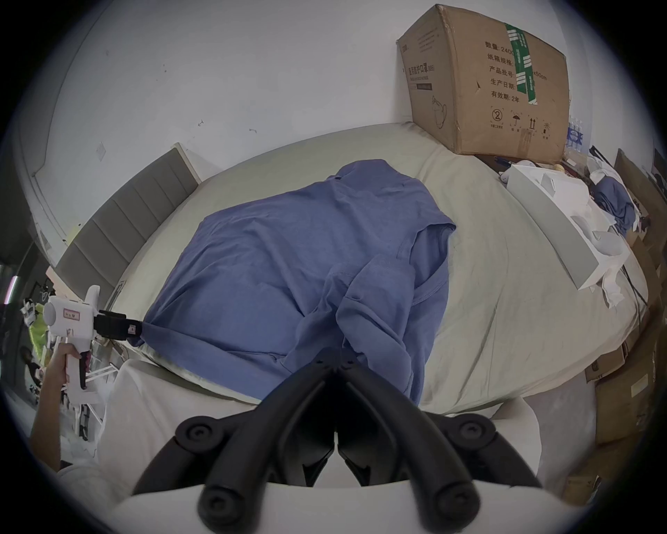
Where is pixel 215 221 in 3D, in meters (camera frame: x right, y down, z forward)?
(-0.348, -0.135, 0.509)

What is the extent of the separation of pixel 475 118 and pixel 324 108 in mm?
818

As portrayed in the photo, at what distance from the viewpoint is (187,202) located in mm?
896

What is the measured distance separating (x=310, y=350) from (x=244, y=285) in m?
0.17

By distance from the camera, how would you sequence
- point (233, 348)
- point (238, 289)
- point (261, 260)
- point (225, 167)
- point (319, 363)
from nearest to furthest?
point (319, 363) → point (233, 348) → point (238, 289) → point (261, 260) → point (225, 167)

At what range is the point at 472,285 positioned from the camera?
0.21m

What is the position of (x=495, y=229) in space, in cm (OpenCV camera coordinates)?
(27.0, -6.3, 25.3)

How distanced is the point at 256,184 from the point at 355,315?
2.106 ft

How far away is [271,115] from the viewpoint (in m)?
0.90

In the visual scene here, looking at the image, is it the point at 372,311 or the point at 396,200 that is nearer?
the point at 372,311

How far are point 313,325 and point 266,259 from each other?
172 millimetres

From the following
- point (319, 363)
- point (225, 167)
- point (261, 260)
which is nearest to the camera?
point (319, 363)

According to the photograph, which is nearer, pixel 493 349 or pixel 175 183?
pixel 493 349

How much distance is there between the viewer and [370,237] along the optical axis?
0.985 feet

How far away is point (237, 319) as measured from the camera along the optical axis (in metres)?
0.26

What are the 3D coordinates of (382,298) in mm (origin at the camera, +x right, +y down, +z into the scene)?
(49, 30, 190)

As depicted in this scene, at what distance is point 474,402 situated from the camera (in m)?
0.13

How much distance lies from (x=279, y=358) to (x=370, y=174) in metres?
0.40

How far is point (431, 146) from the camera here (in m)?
0.53

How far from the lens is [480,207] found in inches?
11.53

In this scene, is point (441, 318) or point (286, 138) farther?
point (286, 138)

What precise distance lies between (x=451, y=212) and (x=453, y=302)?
183 millimetres

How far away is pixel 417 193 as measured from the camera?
33.4 centimetres
